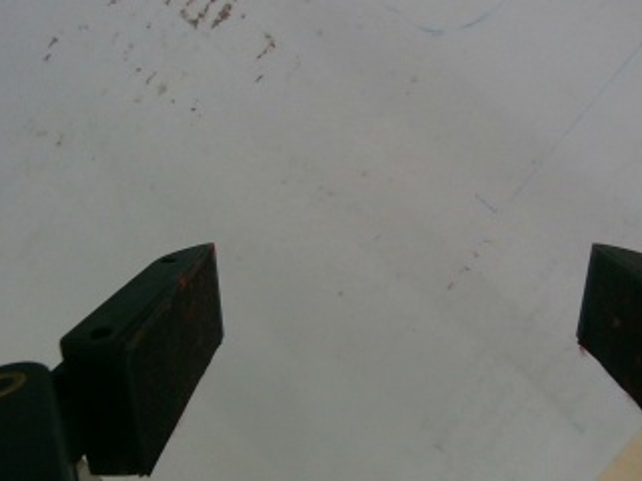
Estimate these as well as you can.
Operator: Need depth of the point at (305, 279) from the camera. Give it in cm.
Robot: 23.6 cm
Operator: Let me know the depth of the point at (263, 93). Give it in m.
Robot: 0.247 m
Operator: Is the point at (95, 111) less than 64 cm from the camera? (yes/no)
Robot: yes
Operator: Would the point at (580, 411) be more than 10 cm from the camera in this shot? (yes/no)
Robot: yes
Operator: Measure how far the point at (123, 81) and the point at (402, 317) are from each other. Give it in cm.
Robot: 20.9 cm
